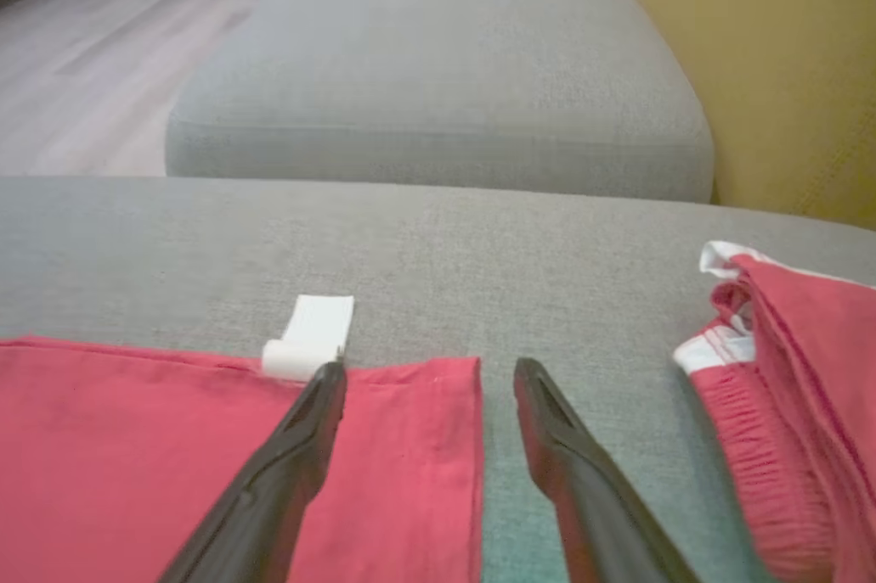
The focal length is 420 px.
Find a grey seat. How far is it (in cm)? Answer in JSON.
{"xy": [496, 94], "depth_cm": 36.9}
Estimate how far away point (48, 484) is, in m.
0.133
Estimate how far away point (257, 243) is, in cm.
21.7
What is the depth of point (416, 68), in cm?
38.8
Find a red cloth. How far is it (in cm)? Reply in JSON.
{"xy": [825, 363], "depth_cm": 11.2}
